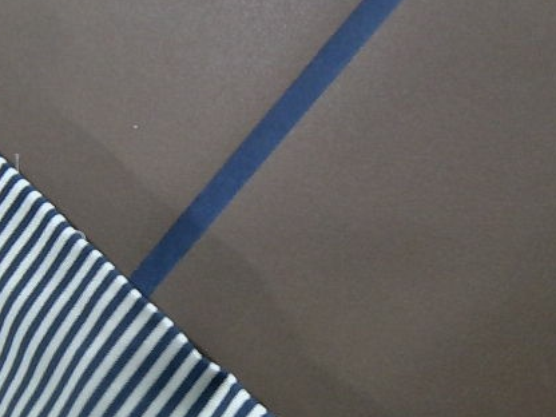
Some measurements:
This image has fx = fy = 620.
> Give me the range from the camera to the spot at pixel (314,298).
The scene depth at the spot at pixel (314,298) is 0.18 m.
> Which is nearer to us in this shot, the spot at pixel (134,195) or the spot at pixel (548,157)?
Out of the spot at pixel (134,195) and the spot at pixel (548,157), closest to the camera is the spot at pixel (548,157).
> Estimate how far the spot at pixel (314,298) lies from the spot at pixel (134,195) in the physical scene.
From the spot at pixel (134,195) to the spot at pixel (314,298) it is 0.07 m.
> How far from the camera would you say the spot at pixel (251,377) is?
The depth of the spot at pixel (251,377) is 0.18 m.
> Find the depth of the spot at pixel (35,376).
The spot at pixel (35,376) has a depth from the camera of 0.19 m.
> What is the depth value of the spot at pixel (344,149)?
The distance between the lens and the spot at pixel (344,149) is 0.19 m.
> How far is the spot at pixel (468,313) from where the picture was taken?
The z-distance from the camera to the spot at pixel (468,313) is 0.17 m.
